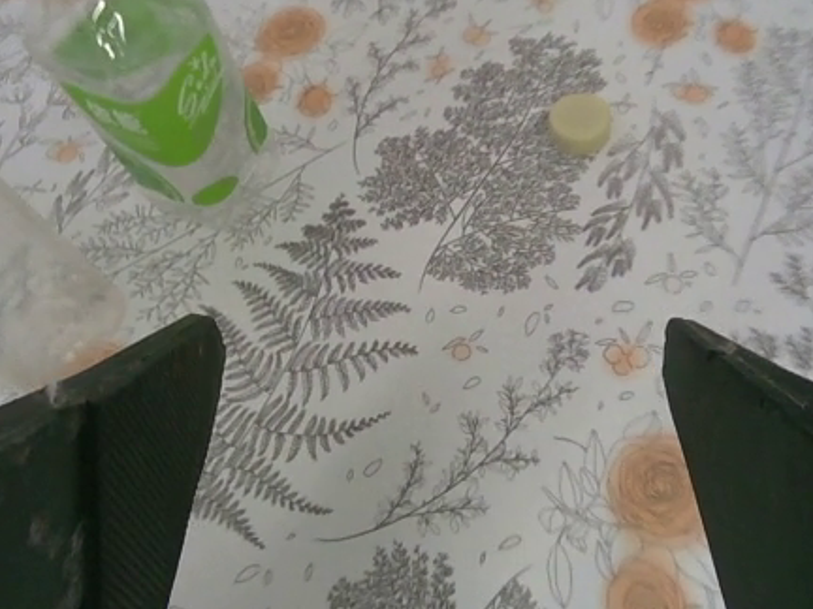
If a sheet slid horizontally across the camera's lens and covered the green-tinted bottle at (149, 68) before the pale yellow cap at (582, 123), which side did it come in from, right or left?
left
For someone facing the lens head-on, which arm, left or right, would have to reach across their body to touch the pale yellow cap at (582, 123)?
right
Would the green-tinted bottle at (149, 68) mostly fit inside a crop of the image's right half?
no
